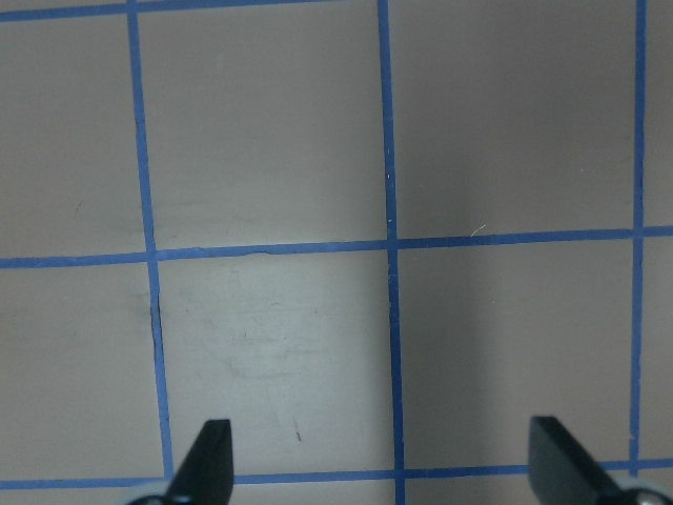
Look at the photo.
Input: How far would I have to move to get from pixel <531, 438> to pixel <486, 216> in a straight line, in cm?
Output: ~35.7 cm
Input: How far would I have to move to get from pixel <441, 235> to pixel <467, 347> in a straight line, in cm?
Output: ~11.7 cm
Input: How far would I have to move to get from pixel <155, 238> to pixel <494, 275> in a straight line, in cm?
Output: ~34.0 cm
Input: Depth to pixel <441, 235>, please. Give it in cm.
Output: ~48.0 cm
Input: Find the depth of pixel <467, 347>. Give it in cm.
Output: ~49.0 cm
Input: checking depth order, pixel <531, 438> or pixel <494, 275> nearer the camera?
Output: Pixel <531, 438>
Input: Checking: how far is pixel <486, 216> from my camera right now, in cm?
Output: ~47.8 cm
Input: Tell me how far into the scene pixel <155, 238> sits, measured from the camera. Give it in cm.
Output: ~48.6 cm
